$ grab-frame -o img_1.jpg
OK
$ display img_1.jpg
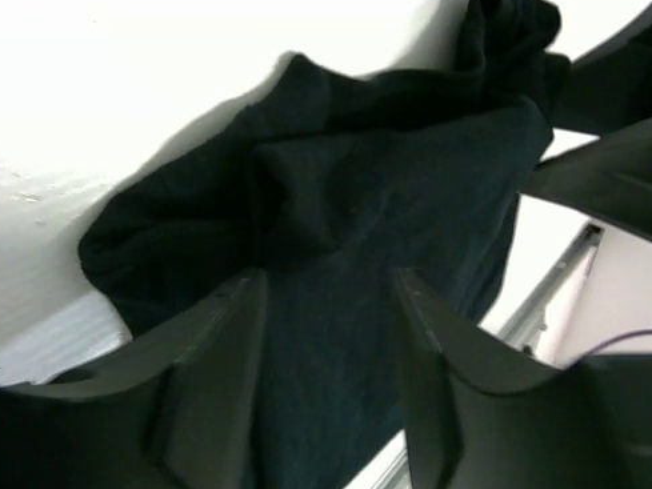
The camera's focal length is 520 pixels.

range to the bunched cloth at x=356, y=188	6.8 inches
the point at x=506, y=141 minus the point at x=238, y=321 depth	3.7 inches
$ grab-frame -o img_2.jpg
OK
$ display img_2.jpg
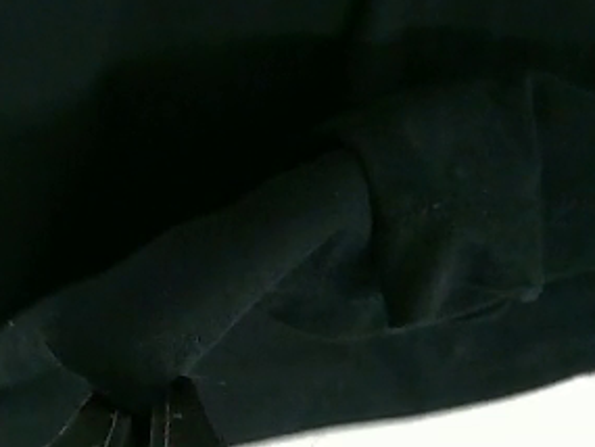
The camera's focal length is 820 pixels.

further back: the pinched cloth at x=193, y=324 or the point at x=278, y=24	The point at x=278, y=24
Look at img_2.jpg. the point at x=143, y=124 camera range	6.9 inches
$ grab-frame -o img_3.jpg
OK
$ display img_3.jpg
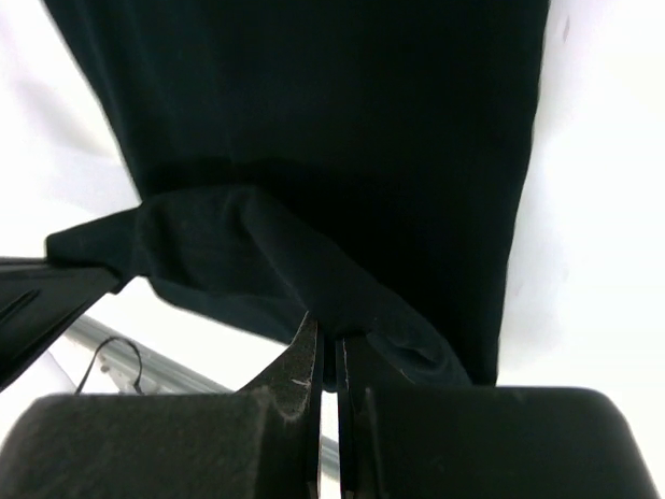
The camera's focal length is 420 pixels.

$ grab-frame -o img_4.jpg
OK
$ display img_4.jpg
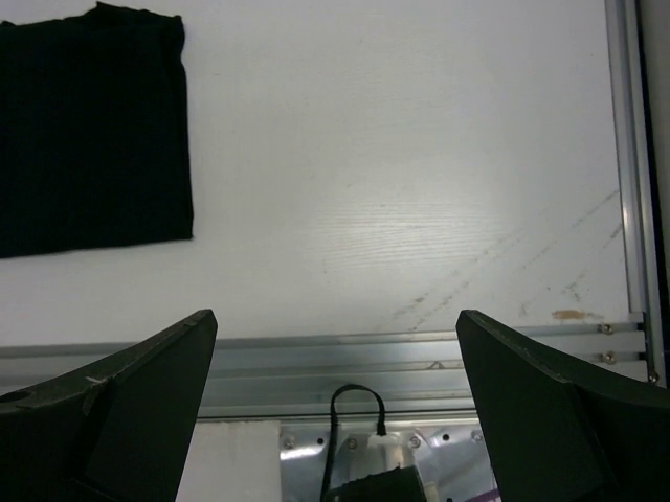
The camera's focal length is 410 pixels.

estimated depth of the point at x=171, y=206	16.3 inches
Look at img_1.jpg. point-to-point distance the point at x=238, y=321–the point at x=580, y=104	9.6 inches
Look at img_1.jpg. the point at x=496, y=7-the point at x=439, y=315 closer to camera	The point at x=439, y=315
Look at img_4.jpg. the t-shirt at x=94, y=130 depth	16.6 inches
